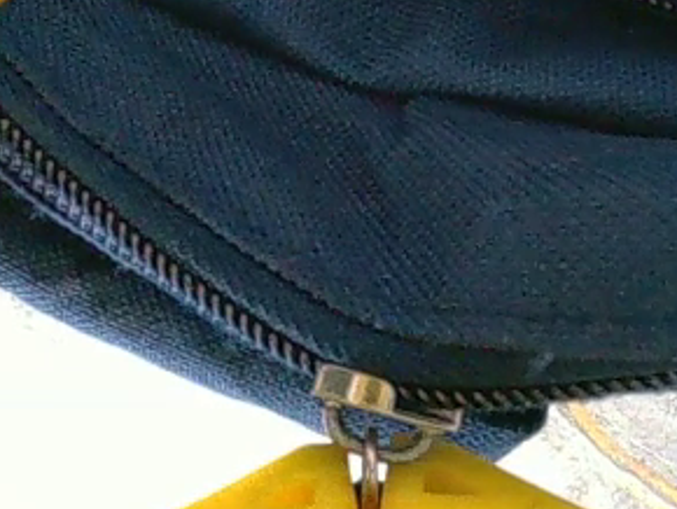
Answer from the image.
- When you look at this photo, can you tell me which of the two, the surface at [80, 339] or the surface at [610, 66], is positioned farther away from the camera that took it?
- the surface at [80, 339]
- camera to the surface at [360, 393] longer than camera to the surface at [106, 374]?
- nope
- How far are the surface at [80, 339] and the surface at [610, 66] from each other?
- 13.0 cm
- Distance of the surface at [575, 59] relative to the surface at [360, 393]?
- 4.4 cm
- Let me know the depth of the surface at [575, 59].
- 9.9 cm
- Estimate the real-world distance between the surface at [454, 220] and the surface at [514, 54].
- 2.2 cm
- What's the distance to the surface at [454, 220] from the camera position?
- 9.1 cm
